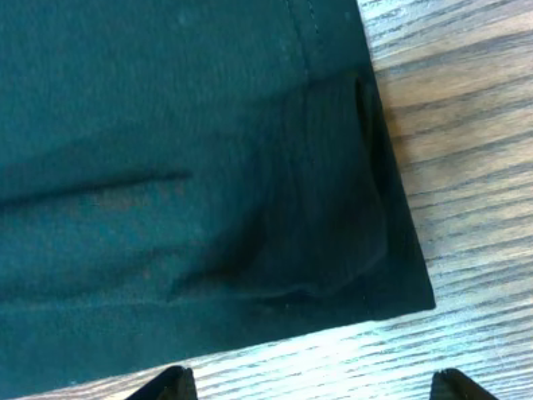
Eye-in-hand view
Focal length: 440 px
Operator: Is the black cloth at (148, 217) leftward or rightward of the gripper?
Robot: left
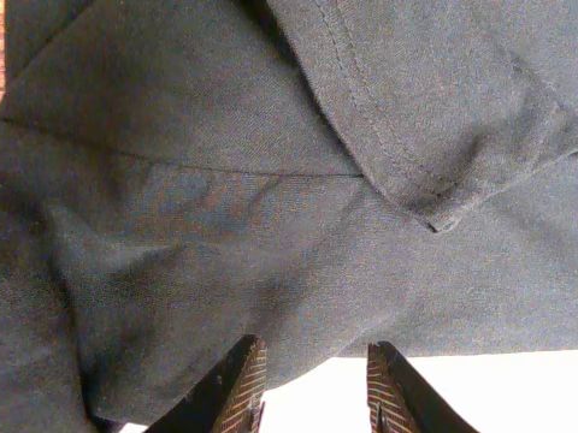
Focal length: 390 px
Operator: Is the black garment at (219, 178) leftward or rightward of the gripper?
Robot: left
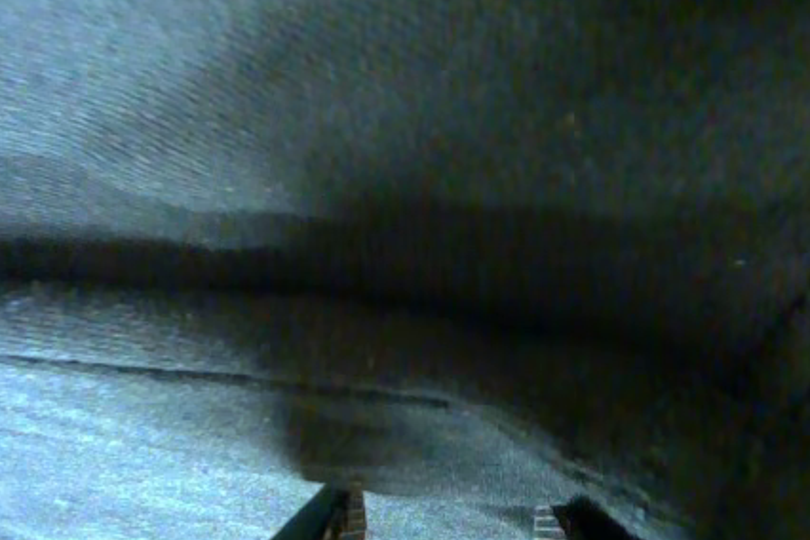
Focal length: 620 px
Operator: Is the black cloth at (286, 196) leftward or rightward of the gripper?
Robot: left
